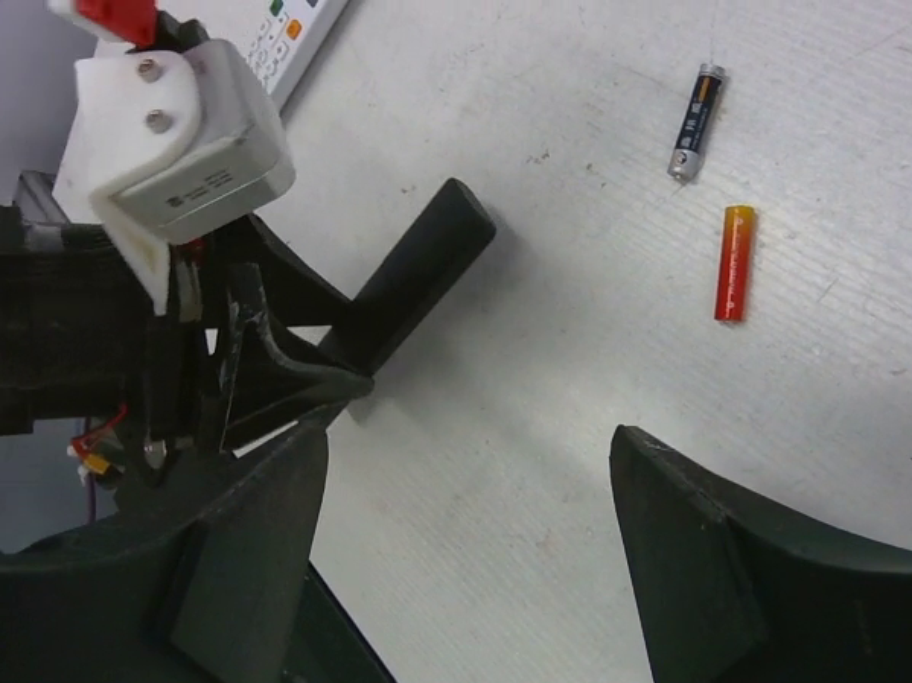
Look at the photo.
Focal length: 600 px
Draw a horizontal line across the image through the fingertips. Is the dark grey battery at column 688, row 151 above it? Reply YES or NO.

YES.

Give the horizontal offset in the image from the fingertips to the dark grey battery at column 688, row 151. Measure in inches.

For the dark grey battery at column 688, row 151: 3.3 inches right.

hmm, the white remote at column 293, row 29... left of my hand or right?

Hmm, left.

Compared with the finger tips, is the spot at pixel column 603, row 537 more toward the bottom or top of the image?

The spot at pixel column 603, row 537 is closer to the bottom edge than the finger tips.

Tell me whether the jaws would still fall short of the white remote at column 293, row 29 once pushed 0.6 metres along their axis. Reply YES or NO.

NO

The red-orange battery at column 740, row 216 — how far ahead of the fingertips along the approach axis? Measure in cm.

Approximately 10.1 centimetres.

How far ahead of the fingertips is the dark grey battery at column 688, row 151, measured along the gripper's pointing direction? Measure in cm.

It's 12.9 centimetres.

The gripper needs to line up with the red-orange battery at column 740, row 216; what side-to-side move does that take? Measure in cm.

Roughly 10.0 centimetres right.

